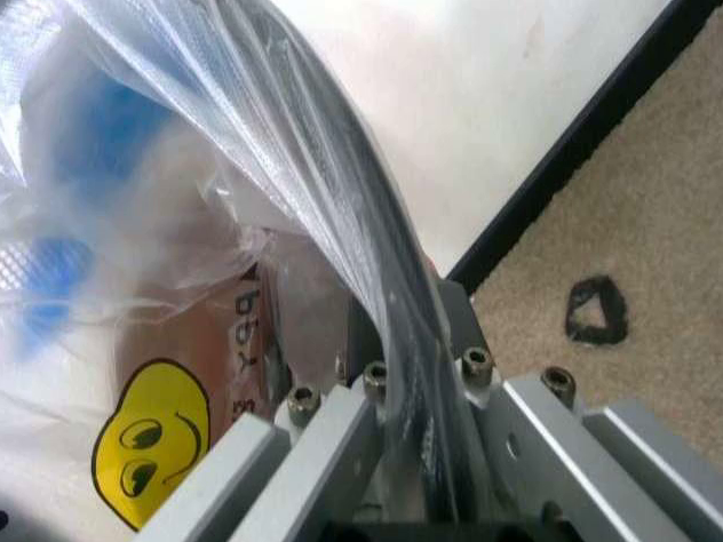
**Question:** does point column 495, row 404 exceed 6 centimetres in distance from the camera
Return a boolean.
**Answer:** True

**Question:** what depth is point column 396, row 42 at
Roughly is fine.
**Answer:** 37 centimetres

**Question:** Which has more distance from the camera: point column 346, row 56 or point column 584, row 255?
**Answer:** Point column 584, row 255

**Question:** Depth of point column 524, row 186 from the viewer? Roughly is fine.
**Answer:** 48 centimetres

